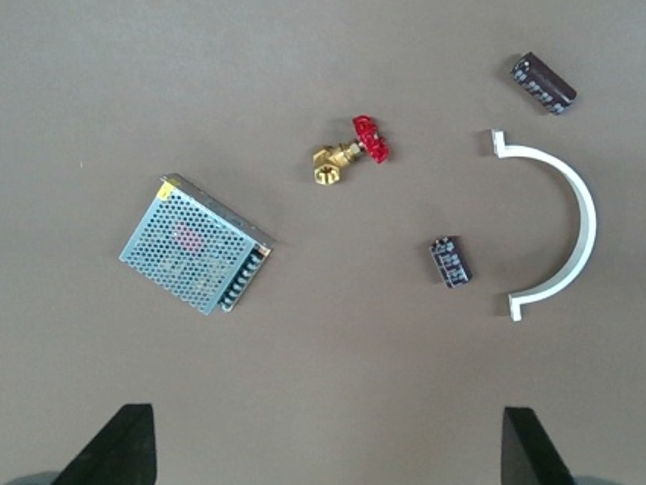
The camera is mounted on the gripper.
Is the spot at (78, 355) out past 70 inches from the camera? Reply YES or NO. NO.
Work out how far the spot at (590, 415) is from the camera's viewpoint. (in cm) Around 64.9 centimetres.
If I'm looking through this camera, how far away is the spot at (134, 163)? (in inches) Around 24.9 inches.
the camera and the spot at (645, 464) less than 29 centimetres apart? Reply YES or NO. NO.
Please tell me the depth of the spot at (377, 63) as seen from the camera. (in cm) Around 57.6 centimetres.
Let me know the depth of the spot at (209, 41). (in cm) Around 59.0 centimetres.
